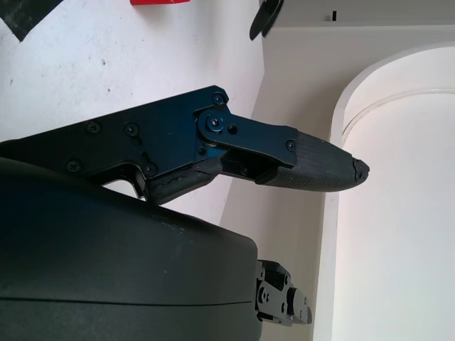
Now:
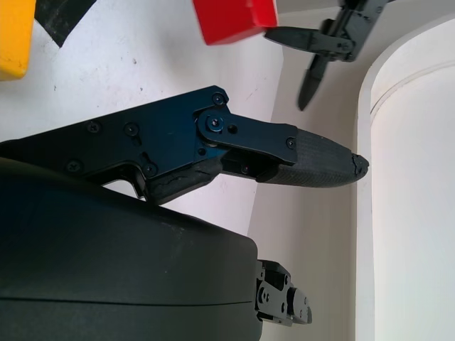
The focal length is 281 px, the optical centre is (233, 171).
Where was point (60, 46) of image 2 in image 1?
[20, 40]
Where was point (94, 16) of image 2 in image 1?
[62, 14]
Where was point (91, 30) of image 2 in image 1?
[57, 27]
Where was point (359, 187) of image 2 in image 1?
[325, 202]
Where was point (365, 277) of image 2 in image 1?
[324, 290]
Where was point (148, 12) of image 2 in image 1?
[122, 15]
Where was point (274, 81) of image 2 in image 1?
[252, 93]
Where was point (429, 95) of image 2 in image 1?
[396, 119]
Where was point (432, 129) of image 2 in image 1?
[397, 152]
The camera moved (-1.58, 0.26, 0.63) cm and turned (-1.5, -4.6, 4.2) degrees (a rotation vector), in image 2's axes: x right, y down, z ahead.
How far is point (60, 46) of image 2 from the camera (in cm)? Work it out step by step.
Same point in image 1: (20, 40)
Lens distortion: small
Without the rotation = (20, 40) rotated by (1.5, 4.6, -4.2) degrees = (43, 53)
Shift in x = 43 - 60 = -17 px
Pixels from centre = 43 - 233 = -190 px
Depth = (focal length * move right - pixels from centre * move ahead) / shift = (281 * (-1.58) - (-190) * 0.63) / (-17) = (-443.98 - (-119.7)) / (-17) = -324.28 / (-17) = 19.1 cm
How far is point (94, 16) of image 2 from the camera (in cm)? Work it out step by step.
Same point in image 1: (62, 14)
Lens distortion: small
Without the rotation = (62, 14) rotated by (1.5, 4.6, -4.2) degrees = (79, 23)
Shift in x = 79 - 94 = -15 px
Pixels from centre = 79 - 233 = -154 px
Depth = (focal length * move right - pixels from centre * move ahead) / shift = (281 * (-1.58) - (-154) * 0.63) / (-15) = (-443.98 - (-97.02)) / (-15) = -346.96 / (-15) = 23.1 cm
